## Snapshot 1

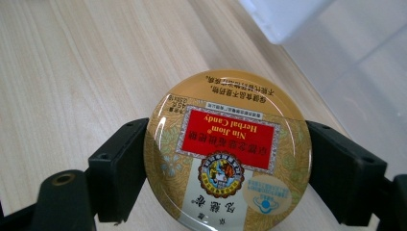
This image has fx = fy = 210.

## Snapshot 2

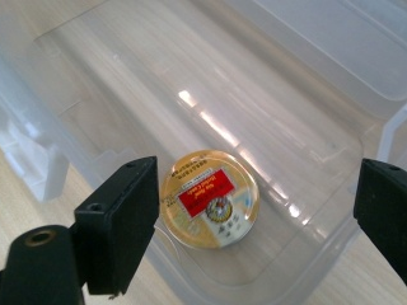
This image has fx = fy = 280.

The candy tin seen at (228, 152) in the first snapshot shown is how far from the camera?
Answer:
approximately 3.1 inches
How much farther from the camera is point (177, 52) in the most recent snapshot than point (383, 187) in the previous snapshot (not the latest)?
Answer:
8.5 inches
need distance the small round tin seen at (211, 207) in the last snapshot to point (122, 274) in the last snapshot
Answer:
approximately 4.9 inches
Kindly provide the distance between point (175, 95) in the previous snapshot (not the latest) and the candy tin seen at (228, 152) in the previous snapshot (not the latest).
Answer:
approximately 1.2 inches
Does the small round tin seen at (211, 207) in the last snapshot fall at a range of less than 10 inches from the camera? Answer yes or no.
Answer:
yes
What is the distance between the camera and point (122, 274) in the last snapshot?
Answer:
approximately 2.8 inches
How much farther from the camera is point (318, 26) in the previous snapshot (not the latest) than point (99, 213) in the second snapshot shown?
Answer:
4.4 inches
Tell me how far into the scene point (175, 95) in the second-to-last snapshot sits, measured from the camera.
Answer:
approximately 3.3 inches
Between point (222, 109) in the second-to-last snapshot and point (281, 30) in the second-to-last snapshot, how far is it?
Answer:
approximately 2.3 inches
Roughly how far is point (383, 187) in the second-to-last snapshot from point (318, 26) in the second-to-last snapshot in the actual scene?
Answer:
approximately 6.1 inches
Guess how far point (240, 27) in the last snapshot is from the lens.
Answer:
approximately 11.4 inches
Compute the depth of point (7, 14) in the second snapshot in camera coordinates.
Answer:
approximately 12.3 inches
